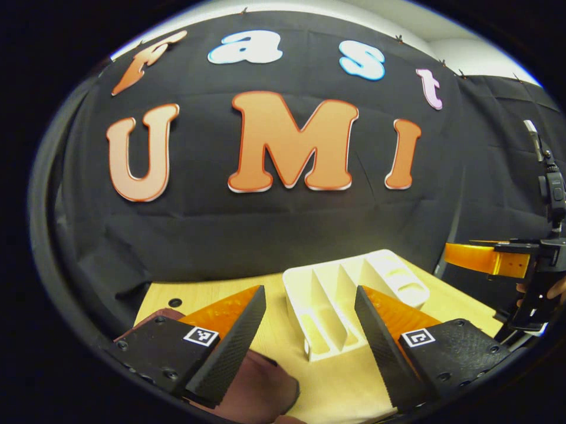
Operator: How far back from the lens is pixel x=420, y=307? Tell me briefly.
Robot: 34.7 cm or so.
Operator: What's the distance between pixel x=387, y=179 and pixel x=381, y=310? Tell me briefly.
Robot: That's roughly 62.9 cm.
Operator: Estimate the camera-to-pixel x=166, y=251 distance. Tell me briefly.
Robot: It's roughly 54.3 cm from the lens.
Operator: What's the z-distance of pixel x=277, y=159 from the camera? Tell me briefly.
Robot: It's roughly 49.9 cm from the lens.
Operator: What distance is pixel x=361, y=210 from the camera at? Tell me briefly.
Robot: It's roughly 63.4 cm from the lens.
